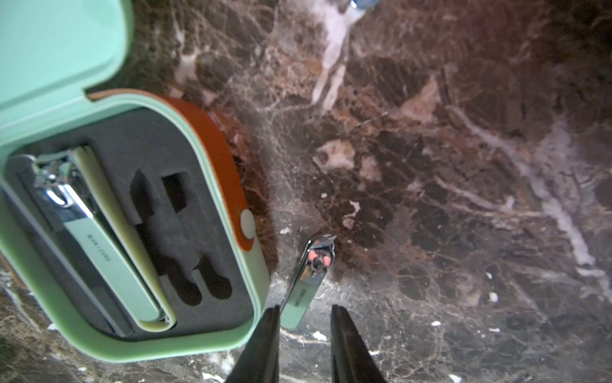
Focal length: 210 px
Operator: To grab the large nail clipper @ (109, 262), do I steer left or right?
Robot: Left!
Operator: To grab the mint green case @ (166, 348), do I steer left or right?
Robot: Left!
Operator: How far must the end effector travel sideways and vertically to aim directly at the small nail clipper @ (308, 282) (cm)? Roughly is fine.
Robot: Roughly 0 centimetres right and 1 centimetre up.
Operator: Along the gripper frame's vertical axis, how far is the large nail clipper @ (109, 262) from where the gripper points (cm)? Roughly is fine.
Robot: The gripper should go 2 centimetres up.
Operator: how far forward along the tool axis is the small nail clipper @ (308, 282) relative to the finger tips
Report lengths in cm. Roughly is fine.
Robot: 1 centimetre in the pointing direction.
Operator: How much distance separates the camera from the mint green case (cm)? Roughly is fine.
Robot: 11 centimetres.
